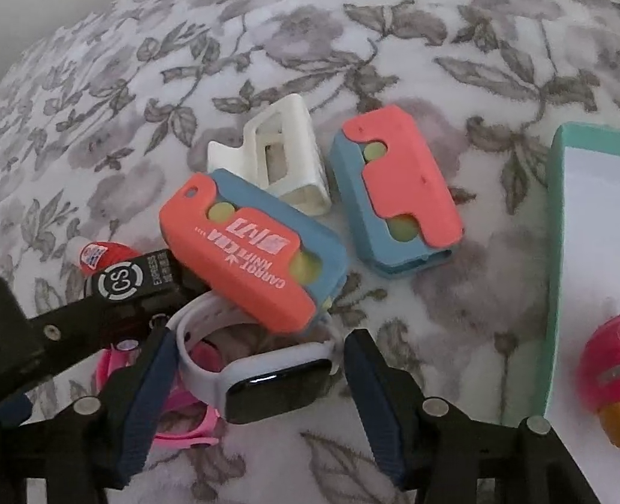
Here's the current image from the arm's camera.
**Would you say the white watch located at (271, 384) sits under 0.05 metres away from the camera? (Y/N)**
N

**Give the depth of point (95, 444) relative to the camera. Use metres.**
About 0.059 metres.

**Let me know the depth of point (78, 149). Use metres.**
Approximately 0.254 metres.

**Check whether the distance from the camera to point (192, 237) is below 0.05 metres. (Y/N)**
N

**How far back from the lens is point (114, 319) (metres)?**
It's roughly 0.126 metres from the lens.

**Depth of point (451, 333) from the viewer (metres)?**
Estimated at 0.131 metres.

